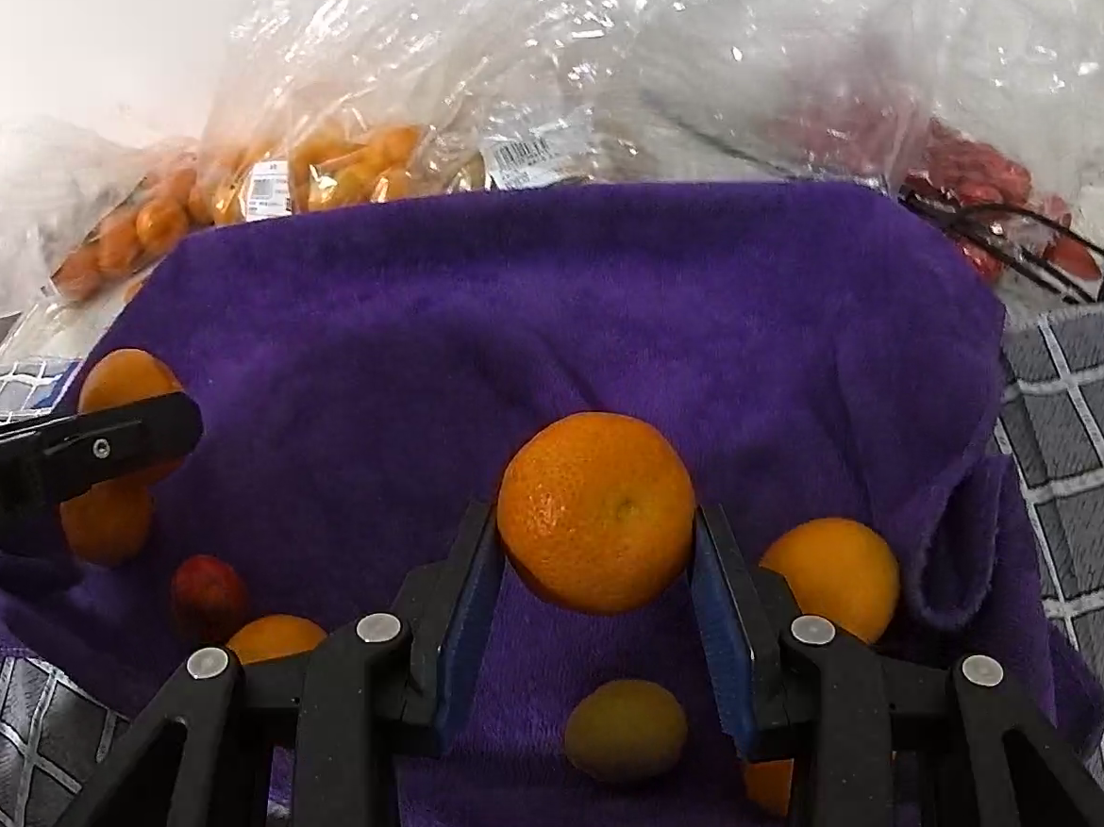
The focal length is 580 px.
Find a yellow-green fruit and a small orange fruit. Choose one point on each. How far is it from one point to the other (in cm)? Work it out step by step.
Yellow-green fruit: pixel (624, 736), depth ~ 9.8 cm
Small orange fruit: pixel (597, 497), depth ~ 10.2 cm
Gap in the image plane ~ 4.9 cm
Depth gap = 10.2 - 9.8 = 0.4 cm
Distance = sqrt(gap in the image plane**2 + depth gap**2) = sqrt(4.9**2 + 0.4**2) = 4.9 cm
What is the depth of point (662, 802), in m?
0.094
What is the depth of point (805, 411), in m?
0.167
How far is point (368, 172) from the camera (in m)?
0.268
